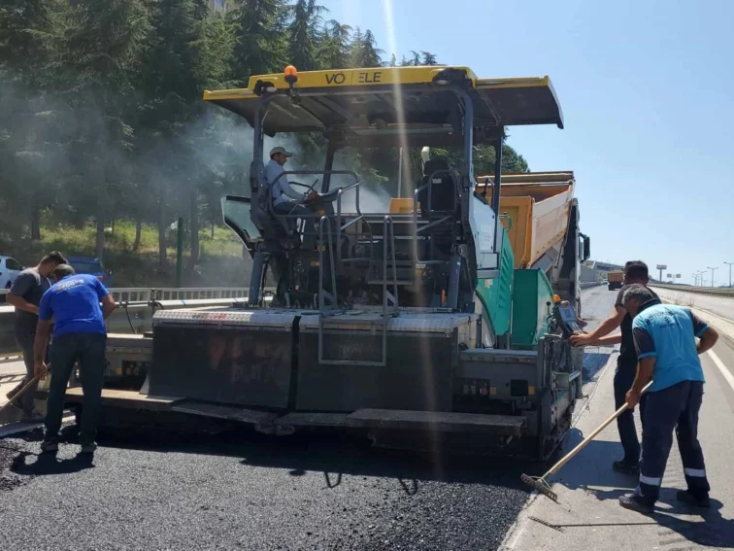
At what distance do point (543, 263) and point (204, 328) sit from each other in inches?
229

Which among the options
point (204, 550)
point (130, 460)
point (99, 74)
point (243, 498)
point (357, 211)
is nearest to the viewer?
point (204, 550)

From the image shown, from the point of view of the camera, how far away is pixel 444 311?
19.6ft

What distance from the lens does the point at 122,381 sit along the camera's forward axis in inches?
251

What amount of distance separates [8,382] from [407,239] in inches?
178

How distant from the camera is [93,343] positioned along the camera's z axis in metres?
5.63

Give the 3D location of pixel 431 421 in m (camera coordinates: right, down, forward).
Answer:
(0.43, 0.96, 5.02)

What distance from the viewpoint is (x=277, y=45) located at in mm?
29058

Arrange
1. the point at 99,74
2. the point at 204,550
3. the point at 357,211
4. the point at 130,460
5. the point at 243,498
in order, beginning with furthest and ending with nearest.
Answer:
the point at 99,74, the point at 357,211, the point at 130,460, the point at 243,498, the point at 204,550

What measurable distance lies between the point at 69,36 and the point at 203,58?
4.25 meters

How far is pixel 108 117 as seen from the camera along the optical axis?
22.3 meters

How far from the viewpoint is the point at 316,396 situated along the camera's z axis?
5691 millimetres

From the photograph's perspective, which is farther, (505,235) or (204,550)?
(505,235)

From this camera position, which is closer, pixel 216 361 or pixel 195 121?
pixel 216 361

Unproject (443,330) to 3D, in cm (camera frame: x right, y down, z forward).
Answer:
(54, 39, 536)

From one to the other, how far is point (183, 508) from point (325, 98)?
3680 millimetres

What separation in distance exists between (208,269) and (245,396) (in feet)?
81.5

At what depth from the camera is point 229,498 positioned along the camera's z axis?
14.6 ft

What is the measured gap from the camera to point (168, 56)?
82.0ft

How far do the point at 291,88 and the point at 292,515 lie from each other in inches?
139

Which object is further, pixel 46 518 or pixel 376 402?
pixel 376 402

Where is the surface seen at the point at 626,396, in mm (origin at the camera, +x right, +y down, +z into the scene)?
(1759, 815, 5166)

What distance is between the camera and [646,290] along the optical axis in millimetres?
5166
